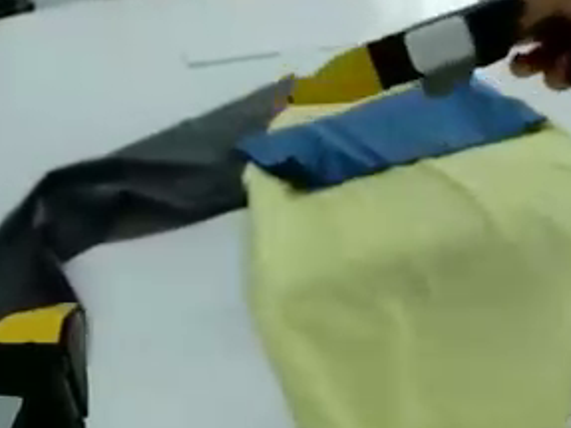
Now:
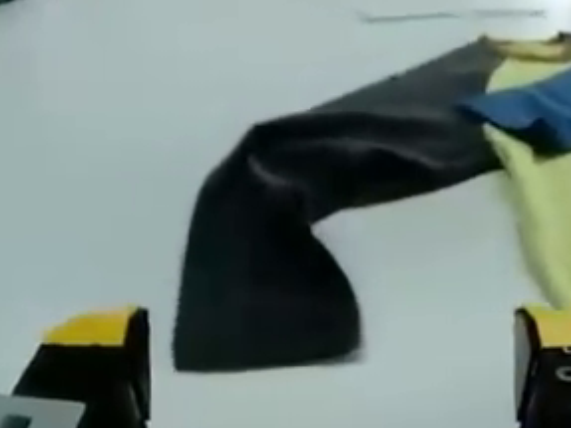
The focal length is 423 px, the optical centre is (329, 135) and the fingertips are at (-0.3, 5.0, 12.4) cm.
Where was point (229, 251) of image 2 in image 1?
[8, 284]
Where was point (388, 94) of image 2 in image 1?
[173, 137]
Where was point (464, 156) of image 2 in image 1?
[213, 195]
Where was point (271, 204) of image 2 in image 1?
[35, 241]
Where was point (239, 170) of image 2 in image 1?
[28, 211]
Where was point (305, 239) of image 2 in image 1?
[55, 273]
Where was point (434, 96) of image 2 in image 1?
[215, 137]
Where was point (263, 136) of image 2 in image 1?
[54, 180]
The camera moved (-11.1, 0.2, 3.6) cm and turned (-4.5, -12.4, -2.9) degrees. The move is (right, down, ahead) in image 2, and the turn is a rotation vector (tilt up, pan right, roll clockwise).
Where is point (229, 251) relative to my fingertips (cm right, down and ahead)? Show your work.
Same point in image 1: (8, 284)
Lens distortion: too large to triangulate
Depth ≈ 22.1 cm
Right of the camera ≈ -5.4 cm
Down from the camera ≈ 6.3 cm
From the fingertips = (right, down, depth) - fingertips = (-5.4, 6.3, 22.1) - (-0.3, 5.0, 12.4) = (-5.1, 1.3, 9.7) cm
Would the fingertips close on that exact spot? no
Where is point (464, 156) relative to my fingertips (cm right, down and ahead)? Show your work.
Same point in image 1: (213, 195)
Lens distortion: small
Corrected for the turn = (213, 195) rotated by (4.5, 12.4, 2.9) degrees = (306, 156)
Shift in x = 306 - 464 = -158 px
Pixels from centre = 306 - 329 = -23 px
Depth = (focal length · move right - pixels from centre · move ahead) / shift = (423 · (-11.1) - (-23) · 3.6) / (-158) = (-4695.3 - (-82.8)) / (-158) = -4612.5 / (-158) = 29.2 cm
Right of the camera ≈ 9.7 cm
Down from the camera ≈ 1.5 cm
From the fingertips = (right, down, depth) - fingertips = (9.7, 1.5, 29.2) - (-0.3, 5.0, 12.4) = (10.0, -3.5, 16.8) cm
Would the fingertips close on that exact spot? no
